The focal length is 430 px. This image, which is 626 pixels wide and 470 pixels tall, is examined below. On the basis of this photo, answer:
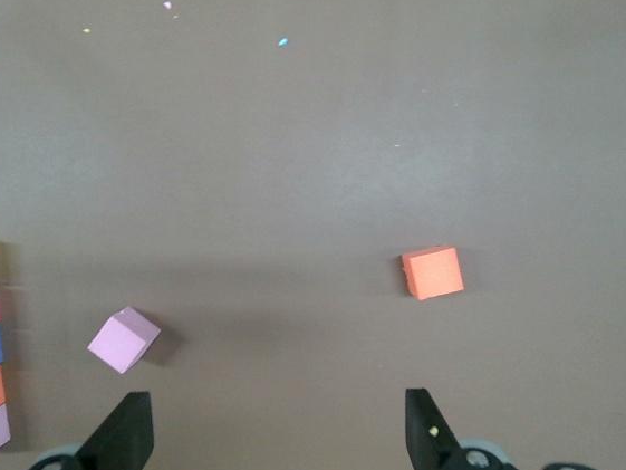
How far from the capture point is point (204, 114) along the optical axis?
24.84 inches

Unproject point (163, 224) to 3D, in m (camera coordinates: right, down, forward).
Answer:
(-0.223, -0.015, 0.643)

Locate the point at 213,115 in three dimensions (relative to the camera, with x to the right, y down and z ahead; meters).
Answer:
(-0.145, -0.175, 0.631)

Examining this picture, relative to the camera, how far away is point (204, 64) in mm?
626

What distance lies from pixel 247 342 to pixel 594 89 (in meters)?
0.622

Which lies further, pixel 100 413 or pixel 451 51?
pixel 100 413

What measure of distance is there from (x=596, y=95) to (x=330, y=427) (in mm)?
621

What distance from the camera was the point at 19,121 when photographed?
2.093 ft

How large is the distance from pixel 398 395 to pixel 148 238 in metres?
0.445

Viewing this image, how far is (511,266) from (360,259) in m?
0.221

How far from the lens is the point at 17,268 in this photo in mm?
653

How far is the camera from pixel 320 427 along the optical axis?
2.159ft

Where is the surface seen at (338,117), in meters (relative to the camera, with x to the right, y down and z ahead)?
(0.037, -0.169, 0.626)

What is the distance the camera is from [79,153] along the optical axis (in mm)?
639

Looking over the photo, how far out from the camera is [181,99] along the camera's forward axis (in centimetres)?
63.0

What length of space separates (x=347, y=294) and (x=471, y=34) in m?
0.413

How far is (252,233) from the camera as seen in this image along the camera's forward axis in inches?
25.23

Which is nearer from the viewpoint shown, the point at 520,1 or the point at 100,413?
the point at 520,1

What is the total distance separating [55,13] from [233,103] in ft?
0.968

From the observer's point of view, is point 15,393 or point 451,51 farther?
point 15,393

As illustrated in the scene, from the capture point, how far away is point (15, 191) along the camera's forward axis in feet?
2.115
